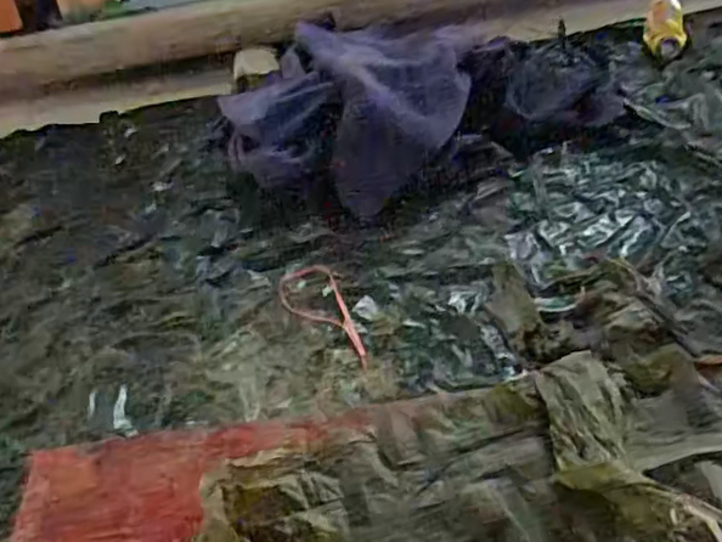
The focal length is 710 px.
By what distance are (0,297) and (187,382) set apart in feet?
1.481

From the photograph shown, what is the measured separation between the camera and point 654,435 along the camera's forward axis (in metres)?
0.521

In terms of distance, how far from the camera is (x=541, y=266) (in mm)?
1164

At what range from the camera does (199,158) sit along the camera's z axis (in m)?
1.442

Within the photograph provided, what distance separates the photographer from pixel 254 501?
1.691 feet

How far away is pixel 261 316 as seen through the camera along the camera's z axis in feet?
3.797

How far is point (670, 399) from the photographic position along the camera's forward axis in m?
0.535

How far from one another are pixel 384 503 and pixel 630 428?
0.622 ft

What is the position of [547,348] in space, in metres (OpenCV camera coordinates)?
(0.269, 0.111, 1.019)

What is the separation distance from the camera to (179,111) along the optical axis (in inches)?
62.31

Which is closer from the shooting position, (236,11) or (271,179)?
(271,179)

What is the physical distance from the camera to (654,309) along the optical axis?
102.5 centimetres

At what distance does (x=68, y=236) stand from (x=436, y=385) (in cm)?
79.3

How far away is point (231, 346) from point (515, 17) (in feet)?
3.474

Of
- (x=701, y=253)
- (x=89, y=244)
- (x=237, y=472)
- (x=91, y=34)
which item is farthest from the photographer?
(x=91, y=34)

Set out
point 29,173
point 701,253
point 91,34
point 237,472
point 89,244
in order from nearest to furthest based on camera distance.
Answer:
point 237,472 → point 701,253 → point 89,244 → point 29,173 → point 91,34

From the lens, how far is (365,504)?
0.508 metres

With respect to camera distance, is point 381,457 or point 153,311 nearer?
point 381,457

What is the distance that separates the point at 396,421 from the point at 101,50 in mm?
1513

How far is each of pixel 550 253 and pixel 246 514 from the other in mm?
815

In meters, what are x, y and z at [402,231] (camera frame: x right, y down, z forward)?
(0.074, -0.069, 1.242)

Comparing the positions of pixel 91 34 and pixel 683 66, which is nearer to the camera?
pixel 683 66

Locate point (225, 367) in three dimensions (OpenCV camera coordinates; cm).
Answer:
(-21.0, 14.9, 109.2)
